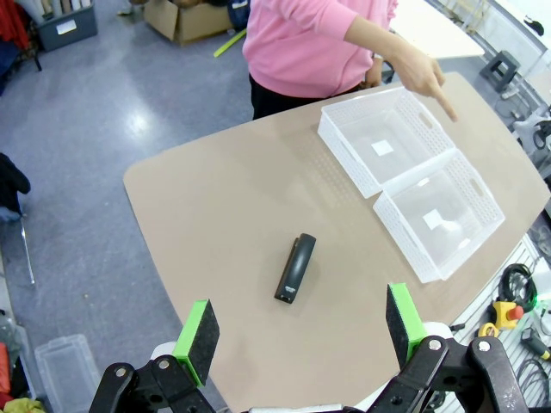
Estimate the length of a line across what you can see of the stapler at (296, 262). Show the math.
True span ≈ 12.0 cm
Edge pixels: (283, 301), (307, 234)
Apparent span = √((307 - 283)² + (301 - 234)²) = 71 px
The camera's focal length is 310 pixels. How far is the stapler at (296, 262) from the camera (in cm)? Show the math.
Depth = focal length × true span / apparent span = 310 × 12.0 / 71 = 52.4 cm
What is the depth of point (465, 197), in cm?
69.4
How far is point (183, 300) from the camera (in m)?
0.494
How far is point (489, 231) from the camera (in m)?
0.591
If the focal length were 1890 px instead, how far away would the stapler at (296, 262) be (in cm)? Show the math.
Depth = focal length × true span / apparent span = 1890 × 12.0 / 71 = 319.4 cm
